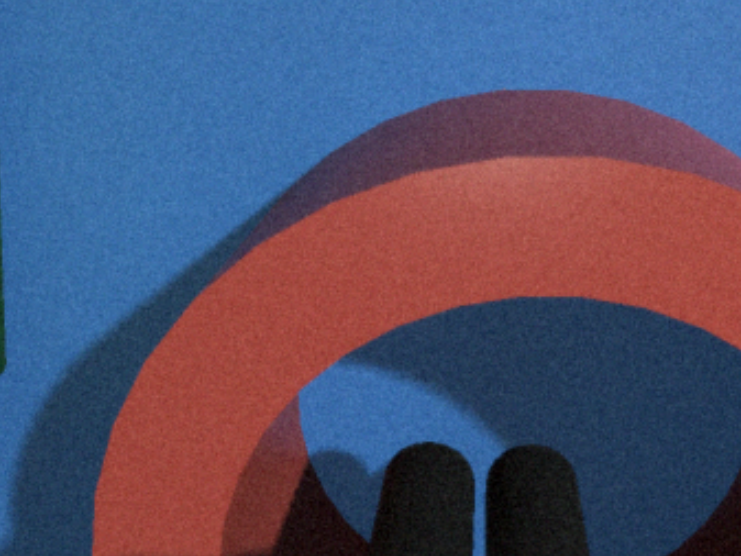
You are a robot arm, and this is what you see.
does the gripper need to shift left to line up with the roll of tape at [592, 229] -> no
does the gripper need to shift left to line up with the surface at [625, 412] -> no
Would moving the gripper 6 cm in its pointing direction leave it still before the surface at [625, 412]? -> no
